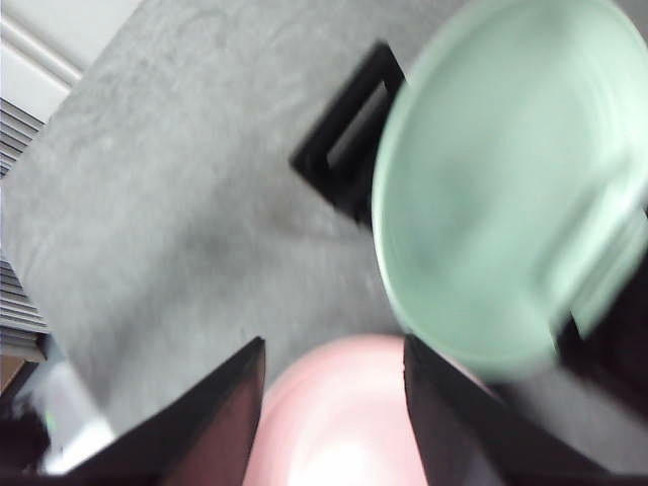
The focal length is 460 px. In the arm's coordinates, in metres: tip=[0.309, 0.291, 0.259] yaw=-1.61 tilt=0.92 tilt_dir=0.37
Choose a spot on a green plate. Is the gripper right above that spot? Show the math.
Green plate: at (511, 174)
Where the gripper would land: (485, 418)
Offset right in the image ≈ 0.046 m
Offset up in the image ≈ 0.128 m
Image right, in the arm's axes = (cos(yaw), sin(yaw)) = (cos(-1.61), sin(-1.61)) = (-0.039, -0.999)
Image up, in the arm's axes = (-sin(yaw), cos(yaw)) = (0.999, -0.039)
Move = offset right × image right + offset up × image up = 0.046 × (-0.039, -0.999) + 0.128 × (0.999, -0.039) = (0.126, -0.051) m
Goal = tip + move = (0.309, 0.291) + (0.126, -0.051) = (0.435, 0.240) m
Length of the move = √(0.126² + (-0.051)²) = 0.136 m
Lined up (within 0.02 m)? 0.136 ≥ 0.02, so no
